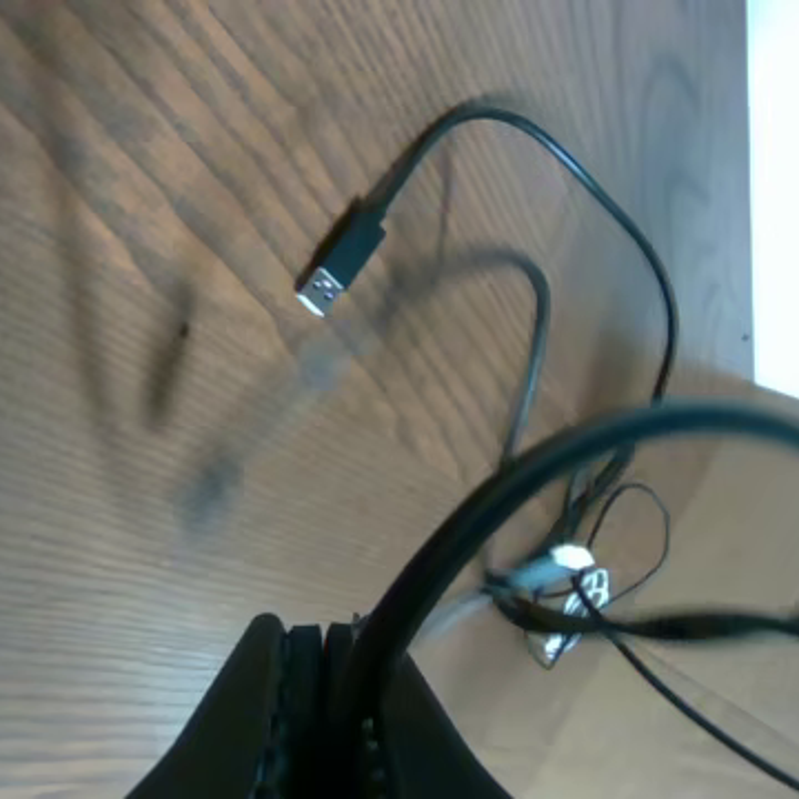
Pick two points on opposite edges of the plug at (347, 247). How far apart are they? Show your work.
Real size ≈ 4.3 cm
Edge pixels: (305, 304), (374, 212)
Size in the image = √((374 - 305)² + (304 - 212)²) = 115 px
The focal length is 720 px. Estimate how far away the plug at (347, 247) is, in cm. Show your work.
Distance = focal length × real size / size in the image = 720 × 4.3 / 115 = 26.9 cm
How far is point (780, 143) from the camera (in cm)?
55.5
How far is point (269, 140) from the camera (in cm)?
22.1
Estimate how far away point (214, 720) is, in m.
0.07
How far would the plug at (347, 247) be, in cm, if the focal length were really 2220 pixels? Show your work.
Distance = focal length × real size / size in the image = 2220 × 4.3 / 115 = 83.0 cm
